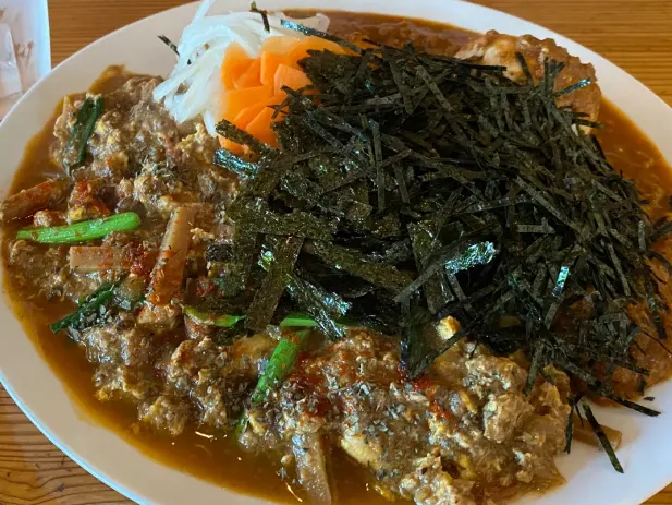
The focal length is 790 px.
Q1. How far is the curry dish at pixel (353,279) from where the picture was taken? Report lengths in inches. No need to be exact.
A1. The depth is 10 in.

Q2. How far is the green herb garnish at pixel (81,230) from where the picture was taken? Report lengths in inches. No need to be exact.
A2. The depth is 11 in.

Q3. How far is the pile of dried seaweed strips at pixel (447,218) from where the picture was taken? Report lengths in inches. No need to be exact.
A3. The depth is 10 in.

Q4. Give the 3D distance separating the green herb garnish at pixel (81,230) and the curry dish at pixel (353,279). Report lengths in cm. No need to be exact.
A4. roughly 10 cm

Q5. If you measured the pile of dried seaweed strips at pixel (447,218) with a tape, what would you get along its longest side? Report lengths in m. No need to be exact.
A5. 0.15 m, roughly.

